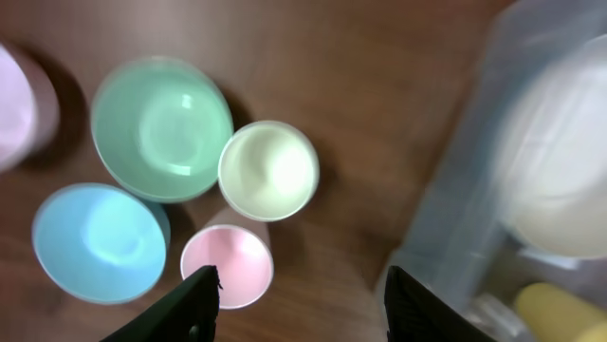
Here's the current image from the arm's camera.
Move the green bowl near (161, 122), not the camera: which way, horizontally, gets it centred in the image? right
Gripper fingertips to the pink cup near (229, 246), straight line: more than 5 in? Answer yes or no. yes
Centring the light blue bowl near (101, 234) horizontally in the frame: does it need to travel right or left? right
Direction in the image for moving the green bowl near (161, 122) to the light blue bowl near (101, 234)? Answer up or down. down
